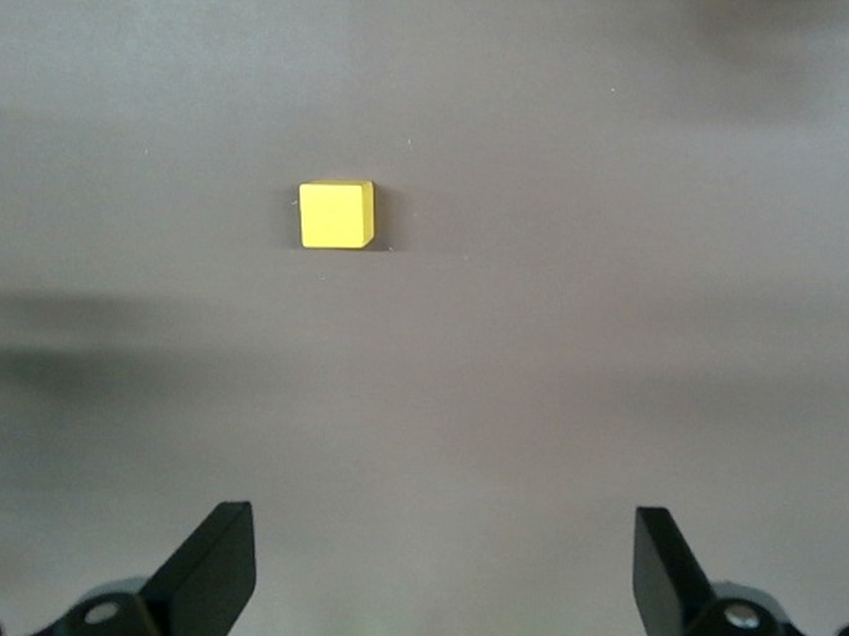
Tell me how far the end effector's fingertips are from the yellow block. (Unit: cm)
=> 37.9 centimeters.
